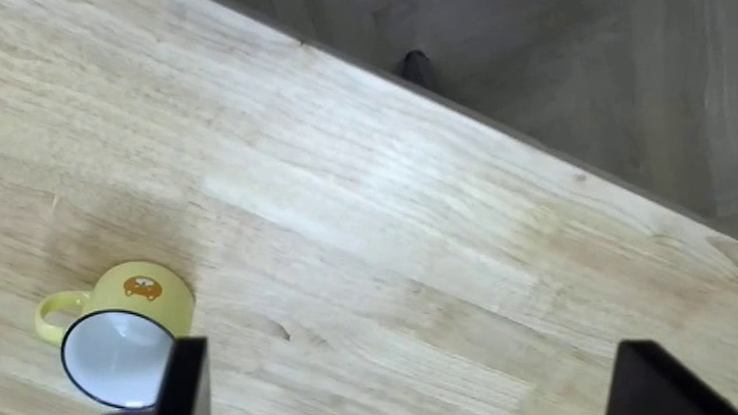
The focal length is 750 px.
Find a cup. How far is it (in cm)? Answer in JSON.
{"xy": [136, 307], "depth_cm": 55.3}
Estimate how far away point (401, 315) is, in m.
0.636
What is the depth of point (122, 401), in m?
0.594
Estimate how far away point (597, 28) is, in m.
1.166
